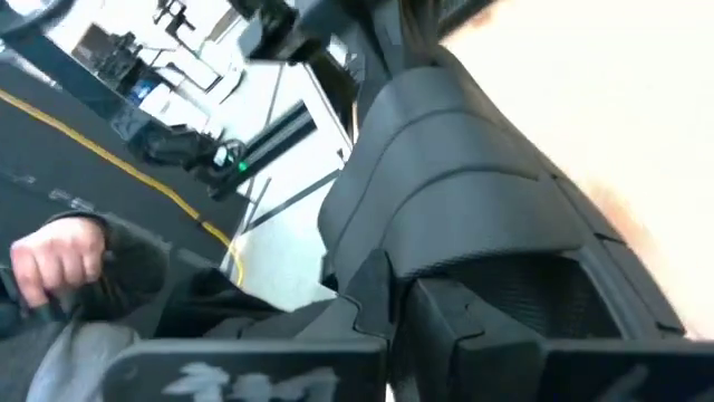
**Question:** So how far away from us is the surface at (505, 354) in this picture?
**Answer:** 42 millimetres

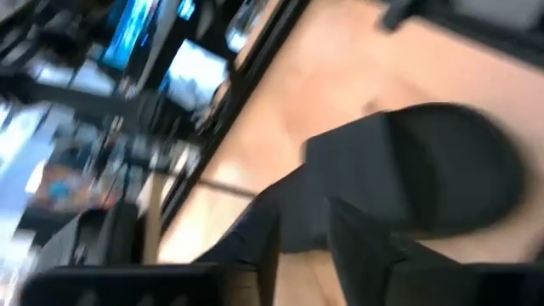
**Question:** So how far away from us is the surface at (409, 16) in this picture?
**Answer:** 266 millimetres

